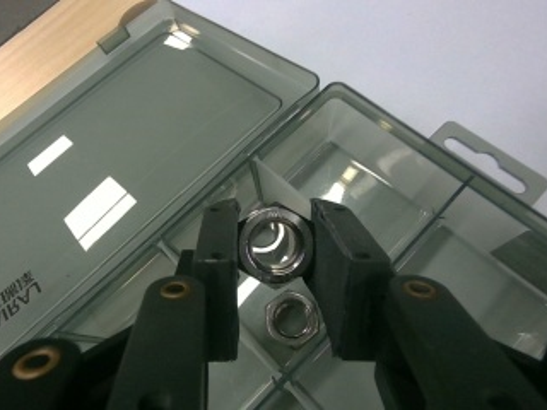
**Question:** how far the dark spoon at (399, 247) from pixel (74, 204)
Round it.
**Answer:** dark spoon not visible

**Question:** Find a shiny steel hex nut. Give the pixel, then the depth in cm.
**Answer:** (274, 246), 9 centimeters

